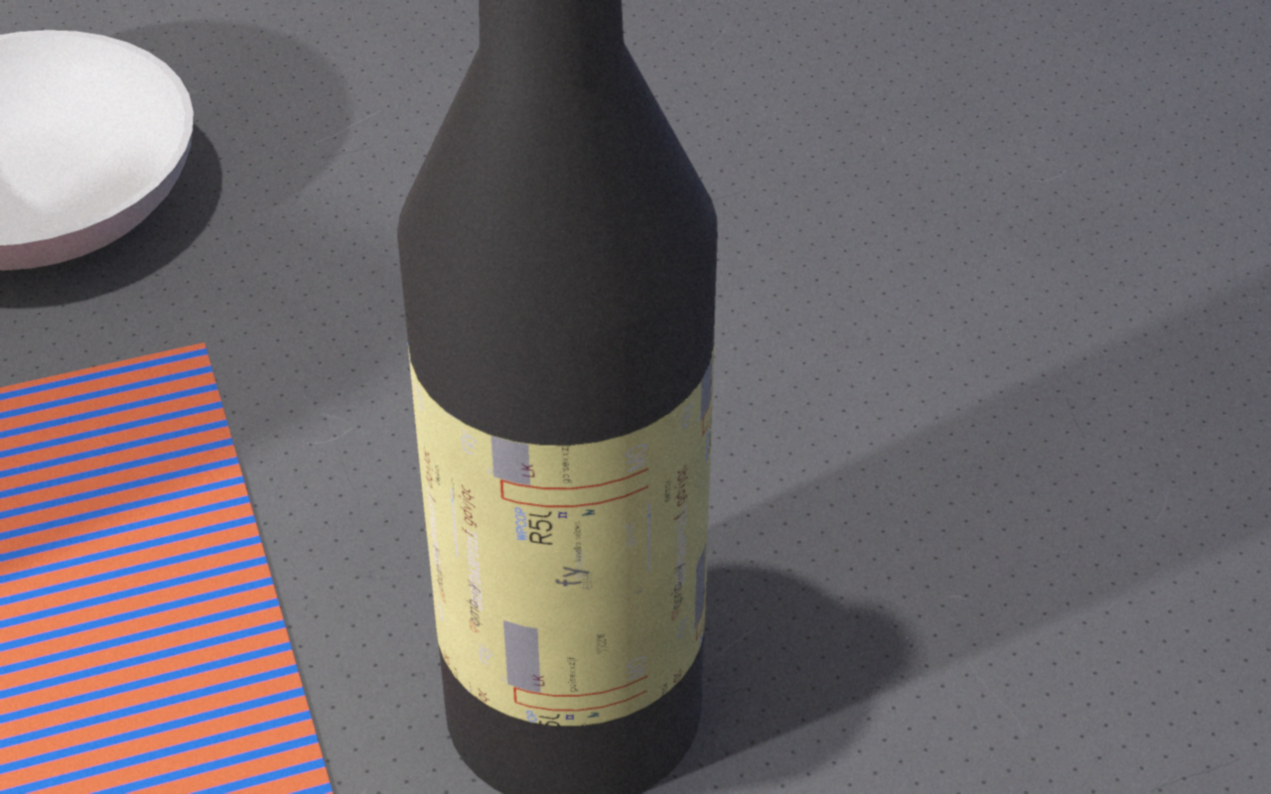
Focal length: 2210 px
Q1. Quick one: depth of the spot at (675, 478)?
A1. Judging by eye, the spot at (675, 478) is 21.7 in from the camera.

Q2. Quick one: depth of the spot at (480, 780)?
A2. Judging by eye, the spot at (480, 780) is 25.1 in from the camera.

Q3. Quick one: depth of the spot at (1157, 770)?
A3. Judging by eye, the spot at (1157, 770) is 25.2 in from the camera.

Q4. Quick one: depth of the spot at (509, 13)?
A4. Judging by eye, the spot at (509, 13) is 18.3 in from the camera.

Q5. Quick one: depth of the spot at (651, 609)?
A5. Judging by eye, the spot at (651, 609) is 22.7 in from the camera.

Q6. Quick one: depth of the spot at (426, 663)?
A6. Judging by eye, the spot at (426, 663) is 26.2 in from the camera.

